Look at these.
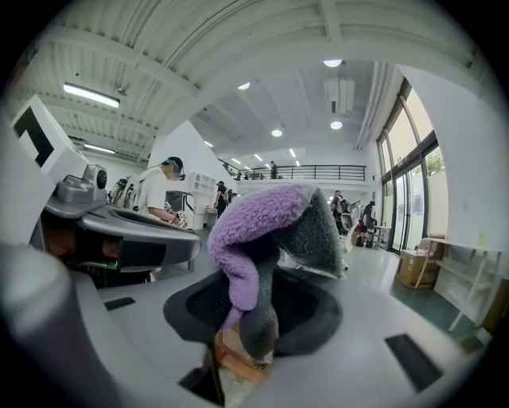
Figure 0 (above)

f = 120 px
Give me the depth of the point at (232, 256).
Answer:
About 0.07 m.
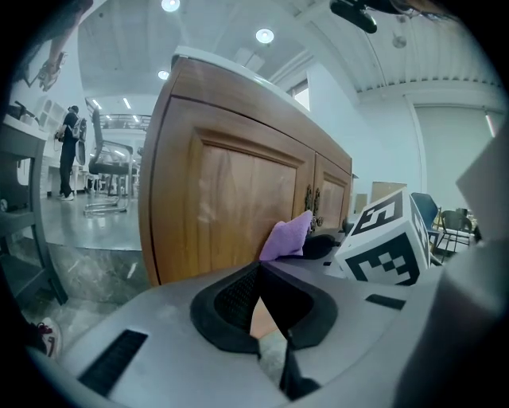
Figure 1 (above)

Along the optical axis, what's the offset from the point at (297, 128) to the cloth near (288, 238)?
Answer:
About -0.03 m.
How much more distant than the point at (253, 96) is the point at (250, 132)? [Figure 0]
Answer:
About 1.79 m.
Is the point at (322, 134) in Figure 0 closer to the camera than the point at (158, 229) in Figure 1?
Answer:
No.
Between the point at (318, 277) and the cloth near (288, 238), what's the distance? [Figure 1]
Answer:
About 0.10 m.
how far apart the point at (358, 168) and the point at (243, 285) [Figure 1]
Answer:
About 2.64 m.
